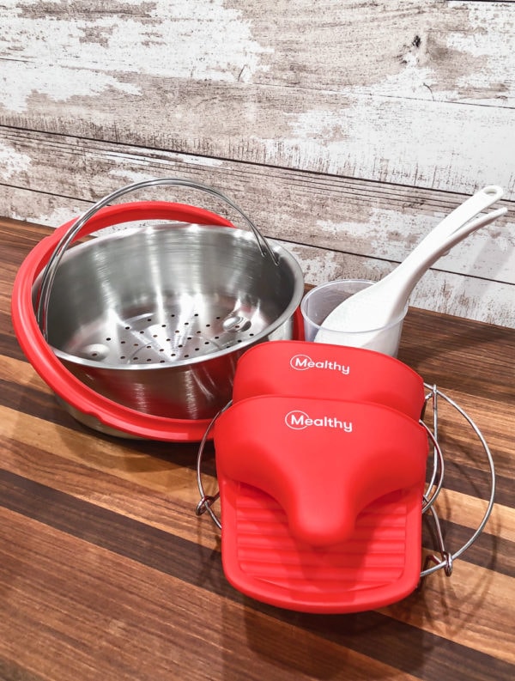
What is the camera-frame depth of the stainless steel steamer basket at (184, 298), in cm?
68.7
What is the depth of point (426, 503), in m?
0.488
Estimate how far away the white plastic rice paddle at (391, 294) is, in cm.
58.5
